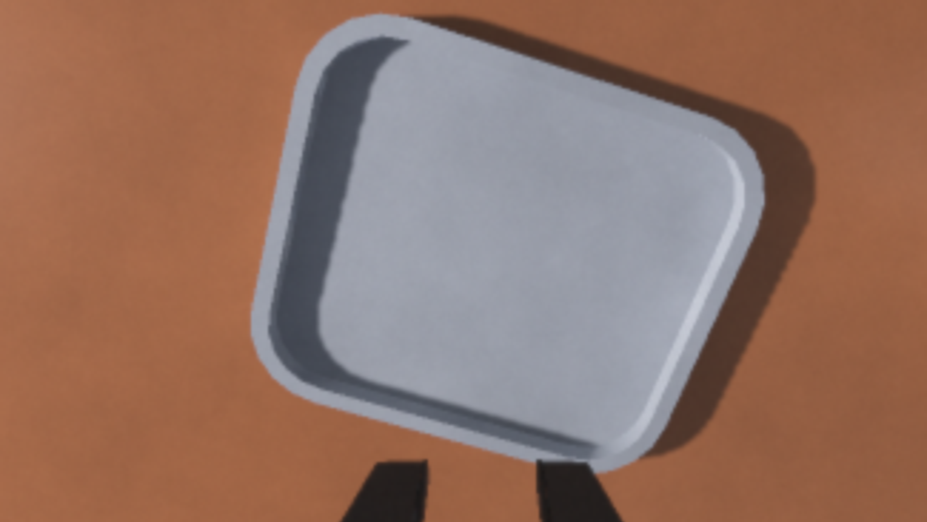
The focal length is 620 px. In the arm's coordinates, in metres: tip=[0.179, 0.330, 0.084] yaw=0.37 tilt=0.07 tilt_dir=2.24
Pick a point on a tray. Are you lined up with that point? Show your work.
Tray: pixel (494, 243)
Spot straight below the gripper: (490, 255)
Gap right in the picture: about 0.001 m
Gap up in the picture: about 0.004 m
Picture right, in the arm's axes = (cos(yaw), sin(yaw)) = (cos(0.37), sin(0.37)) = (0.932, 0.362)
Picture up, in the arm's axes = (-sin(yaw), cos(yaw)) = (-0.362, 0.932)
Move = gap right * picture right + gap up * picture up = 0.001 * (0.932, 0.362) + 0.004 * (-0.362, 0.932) = (-0.001, 0.004) m
Goal = tip + move = (0.179, 0.330) + (-0.001, 0.004) = (0.178, 0.334) m
Length of the move = sqrt((-0.001)^2 + 0.004^2) = 0.004 m
Lined up (within 0.02 m)? 0.004 < 0.02, so yes
